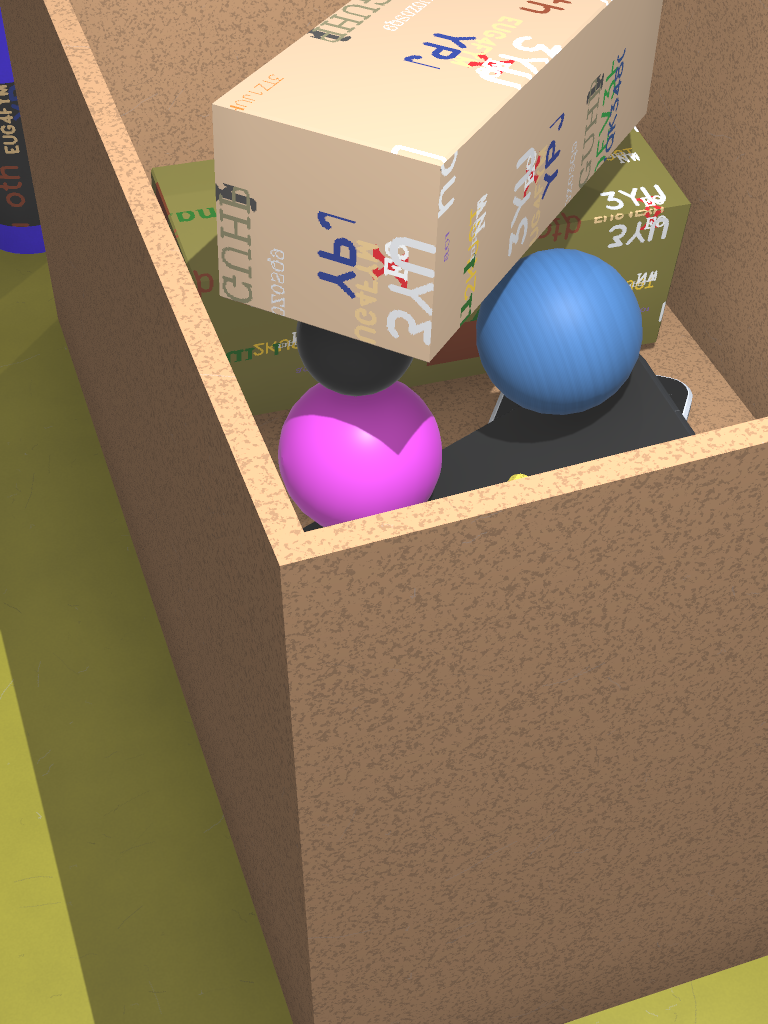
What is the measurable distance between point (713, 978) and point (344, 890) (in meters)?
0.154

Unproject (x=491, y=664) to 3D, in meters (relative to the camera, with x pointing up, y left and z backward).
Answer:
(-0.032, -0.023, -0.345)

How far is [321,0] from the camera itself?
0.645 m

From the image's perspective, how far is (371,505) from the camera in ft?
1.780

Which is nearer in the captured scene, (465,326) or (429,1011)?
(429,1011)

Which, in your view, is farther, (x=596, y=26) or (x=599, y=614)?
(x=596, y=26)

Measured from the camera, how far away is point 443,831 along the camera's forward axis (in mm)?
383

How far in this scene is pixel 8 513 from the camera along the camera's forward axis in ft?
2.055

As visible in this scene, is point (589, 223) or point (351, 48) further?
point (589, 223)

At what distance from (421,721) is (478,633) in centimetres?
2.7

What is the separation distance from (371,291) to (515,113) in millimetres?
69

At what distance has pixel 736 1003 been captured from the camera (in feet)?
1.569

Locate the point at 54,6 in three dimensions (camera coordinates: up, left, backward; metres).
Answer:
(0.142, 0.093, -0.457)

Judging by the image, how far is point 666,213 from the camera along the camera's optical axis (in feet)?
2.071

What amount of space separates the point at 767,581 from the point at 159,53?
0.381 m

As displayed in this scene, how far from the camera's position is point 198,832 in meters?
0.522

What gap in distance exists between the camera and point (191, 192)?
61.6 cm
